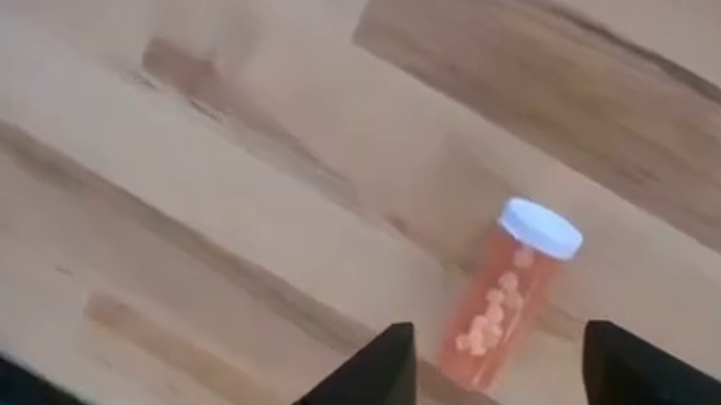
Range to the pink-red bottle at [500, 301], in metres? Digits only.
0.218

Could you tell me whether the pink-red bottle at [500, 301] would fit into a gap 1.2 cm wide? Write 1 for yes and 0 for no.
0

